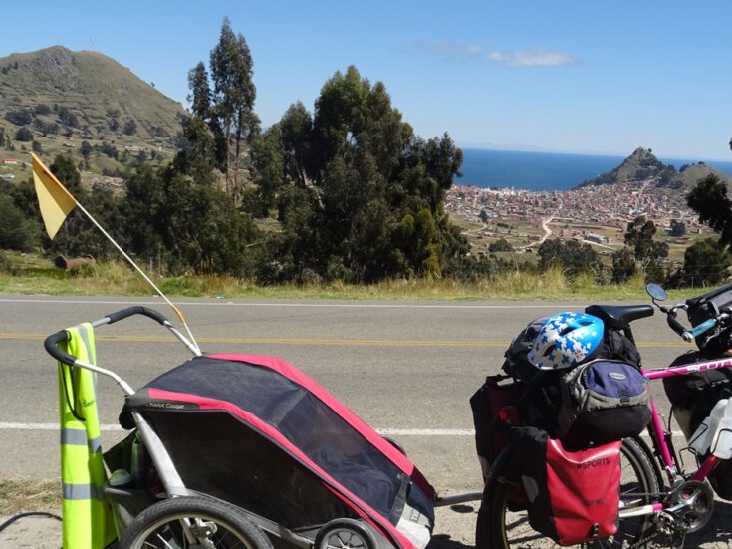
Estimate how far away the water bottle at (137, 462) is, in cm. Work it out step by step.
Endpoints: (138, 431), (136, 487)
Physical size ≈ 26.0 cm
Apparent size = √((138 − 136)² + (487 − 431)²) = 56 px
Focal length ≈ 760 px
Depth = focal length × physical size ÷ apparent size = 760 × 26.0 ÷ 56 = 352.9 cm
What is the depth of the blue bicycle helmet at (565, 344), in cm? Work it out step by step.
Endpoints: (532, 341), (602, 341)
Physical size ≈ 33.7 cm
Apparent size = 602 − 532 = 70 px
Depth = focal length × physical size ÷ apparent size = 760 × 33.7 ÷ 70 = 365.9 cm
